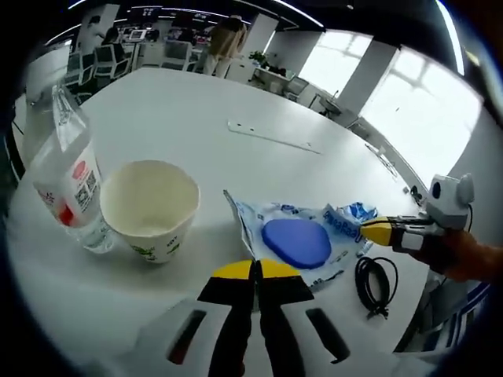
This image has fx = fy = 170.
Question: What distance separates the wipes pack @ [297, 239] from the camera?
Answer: 7.1 inches.

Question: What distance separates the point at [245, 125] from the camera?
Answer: 15.6 inches.

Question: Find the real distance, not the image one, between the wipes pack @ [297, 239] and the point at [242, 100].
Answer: 20.7 inches.

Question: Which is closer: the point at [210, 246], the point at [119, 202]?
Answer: The point at [119, 202].

